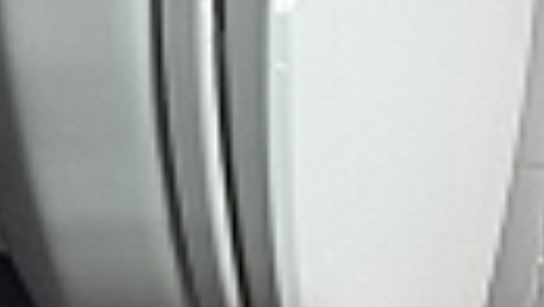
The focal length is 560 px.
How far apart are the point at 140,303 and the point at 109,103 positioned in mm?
72

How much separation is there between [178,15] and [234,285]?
0.084m

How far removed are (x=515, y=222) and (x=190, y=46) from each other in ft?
1.392

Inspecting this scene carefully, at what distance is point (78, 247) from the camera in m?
0.188

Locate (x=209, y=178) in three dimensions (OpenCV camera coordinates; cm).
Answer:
(-1.9, 0.7, 16.5)

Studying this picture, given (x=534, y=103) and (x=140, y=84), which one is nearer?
(x=140, y=84)

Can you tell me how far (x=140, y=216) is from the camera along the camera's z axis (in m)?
0.177

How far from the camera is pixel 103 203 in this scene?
17.9cm

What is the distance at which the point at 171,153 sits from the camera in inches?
6.70

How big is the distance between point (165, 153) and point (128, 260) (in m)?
0.041

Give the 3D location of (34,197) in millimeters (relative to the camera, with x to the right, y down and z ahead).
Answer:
(-81, 15, 186)

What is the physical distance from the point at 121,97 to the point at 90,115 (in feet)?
0.042

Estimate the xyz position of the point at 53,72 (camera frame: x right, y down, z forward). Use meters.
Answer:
(-0.067, -0.025, 0.170)

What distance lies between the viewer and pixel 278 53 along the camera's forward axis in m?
0.153

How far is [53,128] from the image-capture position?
17.5 cm

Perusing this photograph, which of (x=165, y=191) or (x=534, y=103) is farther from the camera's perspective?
(x=534, y=103)

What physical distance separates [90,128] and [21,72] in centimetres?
2.8

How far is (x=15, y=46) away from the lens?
0.562 ft

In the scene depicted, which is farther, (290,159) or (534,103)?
(534,103)

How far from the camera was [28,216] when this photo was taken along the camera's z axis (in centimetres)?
19.6

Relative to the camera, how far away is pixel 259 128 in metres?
0.158
